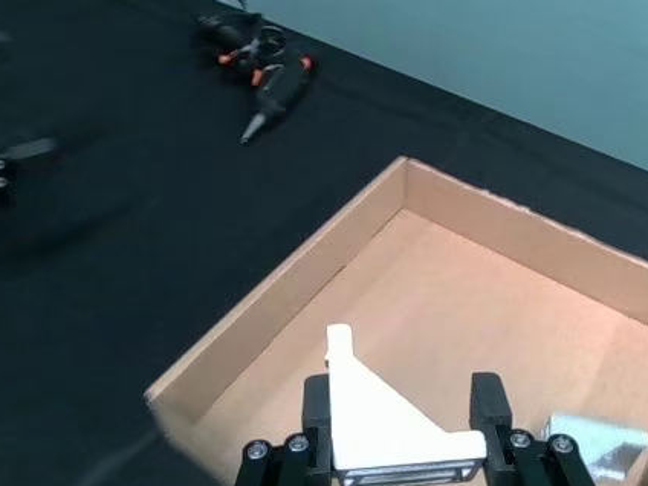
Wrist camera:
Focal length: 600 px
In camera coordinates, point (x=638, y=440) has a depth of 24.3 centimetres.
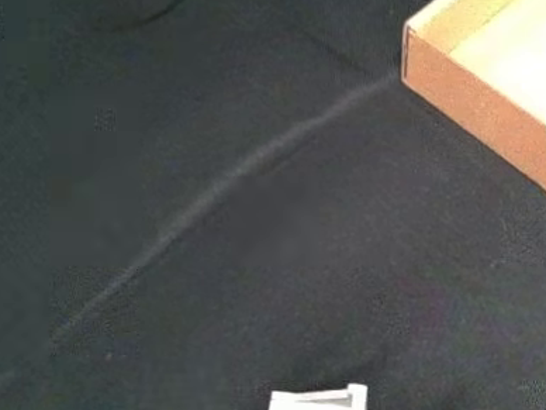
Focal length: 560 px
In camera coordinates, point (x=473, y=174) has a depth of 26.8 centimetres.
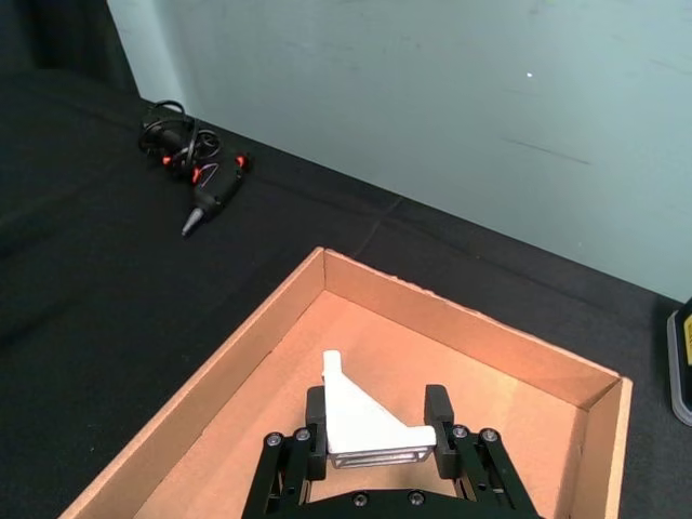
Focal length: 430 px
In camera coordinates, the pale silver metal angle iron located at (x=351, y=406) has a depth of 14.9 centimetres.
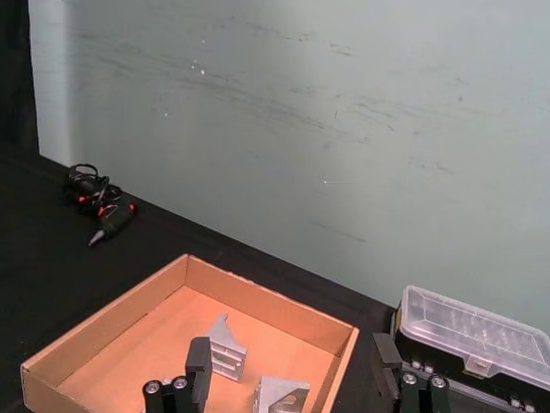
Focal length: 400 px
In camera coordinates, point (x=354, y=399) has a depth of 35.5 centimetres.
